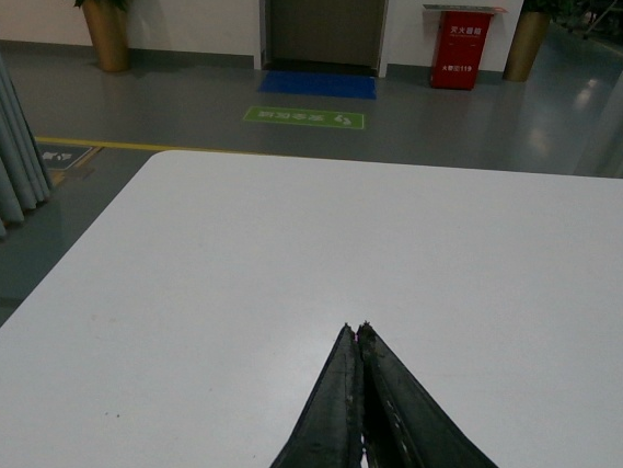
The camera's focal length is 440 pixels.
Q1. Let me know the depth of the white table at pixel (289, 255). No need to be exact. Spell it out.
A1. four hundred thirty-seven millimetres

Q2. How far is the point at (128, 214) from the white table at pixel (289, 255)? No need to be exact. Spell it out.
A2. two hundred millimetres

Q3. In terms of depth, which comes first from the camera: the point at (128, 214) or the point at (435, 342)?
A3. the point at (435, 342)

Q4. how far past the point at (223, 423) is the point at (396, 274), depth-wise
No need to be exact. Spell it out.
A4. one hundred forty-seven millimetres

